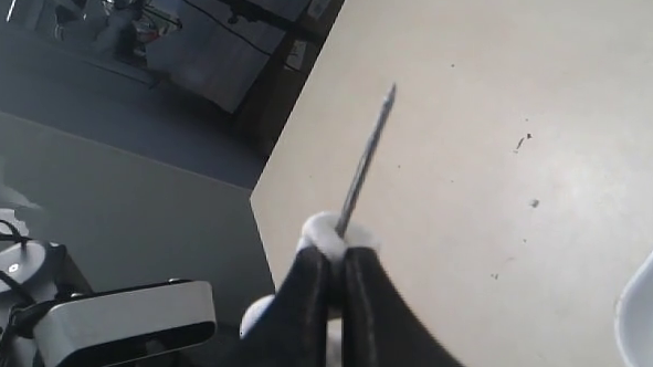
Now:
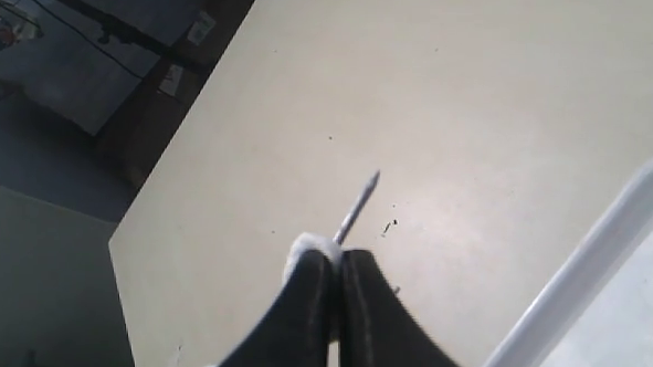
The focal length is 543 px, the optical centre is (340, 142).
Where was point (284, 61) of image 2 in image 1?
[401, 1]
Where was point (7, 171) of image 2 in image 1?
[162, 149]
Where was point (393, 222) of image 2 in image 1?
[527, 136]
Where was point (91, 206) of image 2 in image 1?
[234, 177]
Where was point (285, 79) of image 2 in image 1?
[403, 18]
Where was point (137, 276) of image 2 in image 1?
[275, 226]
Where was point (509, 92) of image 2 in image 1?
out of view
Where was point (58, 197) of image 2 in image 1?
[205, 169]
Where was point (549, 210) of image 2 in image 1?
out of view
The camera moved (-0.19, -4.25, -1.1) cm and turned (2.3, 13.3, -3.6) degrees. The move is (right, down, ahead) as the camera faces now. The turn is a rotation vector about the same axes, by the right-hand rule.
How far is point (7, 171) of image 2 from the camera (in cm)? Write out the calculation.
Match in image 1: (162, 149)
Lens distortion: small
Corrected for the turn = (162, 149) rotated by (-2.3, -13.3, 3.6) degrees = (7, 156)
Shift in y = 156 - 171 = -15 px
Pixels from centre = 156 - 142 = 14 px
Depth = (focal length * move down - pixels from centre * move ahead) / shift = (543 * (-4.25) - 14 * (-1.1)) / (-15) = (-2307.75 - (-15.4)) / (-15) = -2292.35 / (-15) = 152.8 cm
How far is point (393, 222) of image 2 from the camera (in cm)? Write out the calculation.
Match in image 1: (527, 136)
Lens distortion: small
Corrected for the turn = (527, 136) rotated by (-2.3, -13.3, 3.6) degrees = (394, 165)
Shift in y = 165 - 222 = -57 px
Pixels from centre = 165 - 142 = 23 px
Depth = (focal length * move down - pixels from centre * move ahead) / shift = (543 * (-4.25) - 23 * (-1.1)) / (-57) = (-2307.75 - (-25.3)) / (-57) = -2282.45 / (-57) = 40.0 cm
